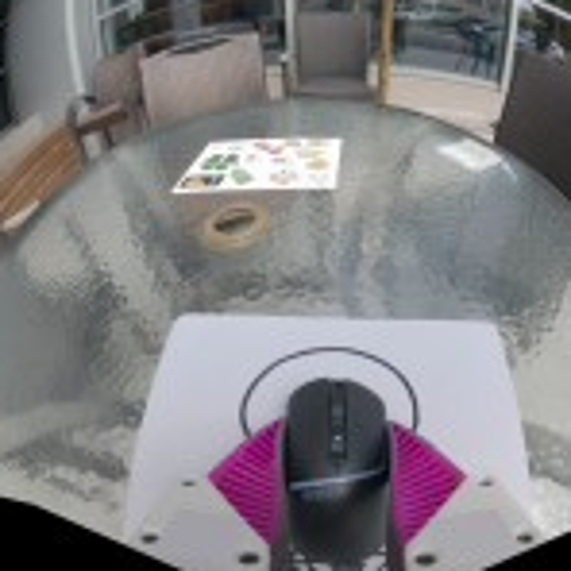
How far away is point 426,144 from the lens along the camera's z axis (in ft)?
1.510

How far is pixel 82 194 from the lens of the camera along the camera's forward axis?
48.5cm

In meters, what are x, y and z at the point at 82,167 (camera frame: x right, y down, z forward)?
(-0.435, -0.245, 0.580)

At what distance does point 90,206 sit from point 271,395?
1.381ft

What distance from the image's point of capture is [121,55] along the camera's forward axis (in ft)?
6.759

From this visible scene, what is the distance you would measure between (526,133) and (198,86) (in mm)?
1190

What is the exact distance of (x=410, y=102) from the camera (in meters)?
2.255

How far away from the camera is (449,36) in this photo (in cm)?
192.4

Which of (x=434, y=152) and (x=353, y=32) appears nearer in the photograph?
(x=434, y=152)

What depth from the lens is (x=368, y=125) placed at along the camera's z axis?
1.697 ft

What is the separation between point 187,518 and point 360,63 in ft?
8.305

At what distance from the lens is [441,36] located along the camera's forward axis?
76.50 inches

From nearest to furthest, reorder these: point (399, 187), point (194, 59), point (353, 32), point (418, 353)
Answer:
point (418, 353) → point (399, 187) → point (194, 59) → point (353, 32)

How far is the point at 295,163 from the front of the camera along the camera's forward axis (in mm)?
437

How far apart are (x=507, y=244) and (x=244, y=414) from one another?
0.302m

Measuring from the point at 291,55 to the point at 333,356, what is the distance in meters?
2.095

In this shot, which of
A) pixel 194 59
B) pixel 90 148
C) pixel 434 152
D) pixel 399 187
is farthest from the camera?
pixel 90 148

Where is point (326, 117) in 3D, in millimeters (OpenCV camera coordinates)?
(64, -303, 553)

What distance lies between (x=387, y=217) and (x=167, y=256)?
0.234 metres

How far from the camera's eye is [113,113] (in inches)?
80.65

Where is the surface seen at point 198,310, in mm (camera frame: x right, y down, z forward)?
(-75, 21, 284)

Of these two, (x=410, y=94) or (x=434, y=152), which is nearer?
(x=434, y=152)

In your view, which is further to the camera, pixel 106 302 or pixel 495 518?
pixel 106 302
